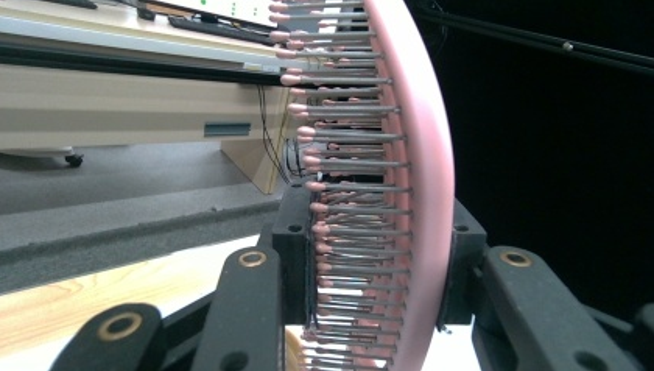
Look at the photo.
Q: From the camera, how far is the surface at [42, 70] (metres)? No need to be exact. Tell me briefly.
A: Approximately 1.0 metres.
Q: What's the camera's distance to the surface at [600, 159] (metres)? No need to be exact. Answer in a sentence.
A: I'd say 0.9 metres.
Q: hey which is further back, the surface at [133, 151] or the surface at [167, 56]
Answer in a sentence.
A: That's the surface at [133, 151].
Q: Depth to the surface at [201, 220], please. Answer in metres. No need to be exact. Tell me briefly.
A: Close to 1.5 metres.
